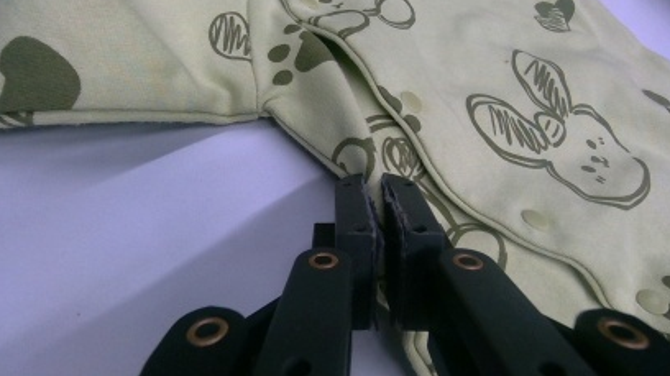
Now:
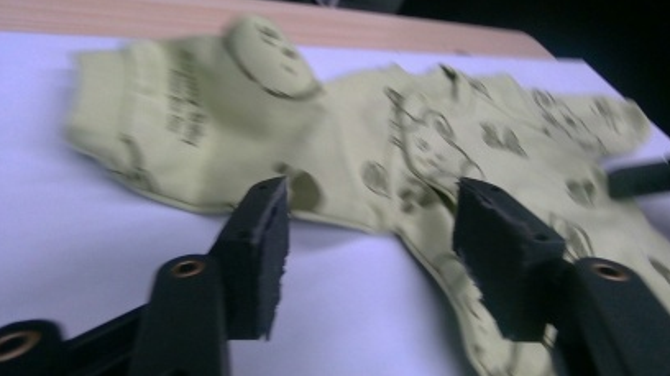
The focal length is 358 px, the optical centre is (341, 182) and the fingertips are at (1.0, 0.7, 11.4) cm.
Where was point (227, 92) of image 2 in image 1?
out of view
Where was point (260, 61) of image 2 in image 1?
out of view
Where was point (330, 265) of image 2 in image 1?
[160, 186]
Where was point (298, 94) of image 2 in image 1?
out of view
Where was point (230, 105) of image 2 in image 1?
out of view
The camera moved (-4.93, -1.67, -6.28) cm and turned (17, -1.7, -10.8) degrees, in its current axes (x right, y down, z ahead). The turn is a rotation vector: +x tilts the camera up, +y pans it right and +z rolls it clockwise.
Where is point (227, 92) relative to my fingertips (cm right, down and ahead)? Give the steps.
Same point in image 1: out of view, so can't triangulate
Estimated depth ≈ 16.6 cm
Right of the camera = (x - centre x) · depth / focal length = (227 - 341) · 16.6 / 358 = -5.3 cm
Down from the camera = (y - centre y) · depth / focal length = (92 - 182) · 16.6 / 358 = -4.2 cm
From the fingertips = (right, down, depth) - fingertips = (-5.3, -4.2, 16.6) - (1.0, 0.7, 11.4) = (-6.3, -4.9, 5.2) cm
If I closed now, would that point be between the fingertips? no
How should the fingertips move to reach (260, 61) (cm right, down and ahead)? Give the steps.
Same point in image 1: out of view, so can't triangulate
Estimated depth ≈ 16.1 cm
Right of the camera = (x - centre x) · depth / focal length = (260 - 341) · 16.1 / 358 = -3.6 cm
Down from the camera = (y - centre y) · depth / focal length = (61 - 182) · 16.1 / 358 = -5.4 cm
From the fingertips = (right, down, depth) - fingertips = (-3.6, -5.4, 16.1) - (1.0, 0.7, 11.4) = (-4.6, -6.1, 4.7) cm
If I closed now, would that point be between the fingertips? no
